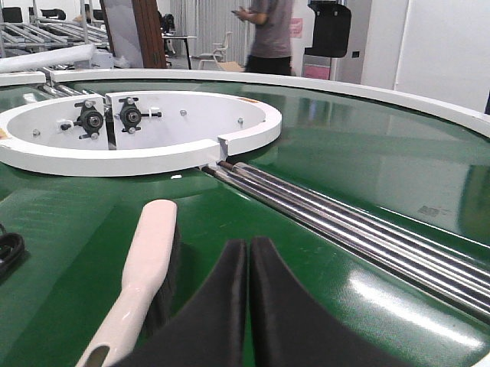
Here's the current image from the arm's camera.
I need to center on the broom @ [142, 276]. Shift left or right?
left
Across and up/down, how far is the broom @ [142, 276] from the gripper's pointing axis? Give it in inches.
left: 3.2 in, down: 4.5 in
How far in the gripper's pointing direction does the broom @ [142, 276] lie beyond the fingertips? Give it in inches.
5.8 in
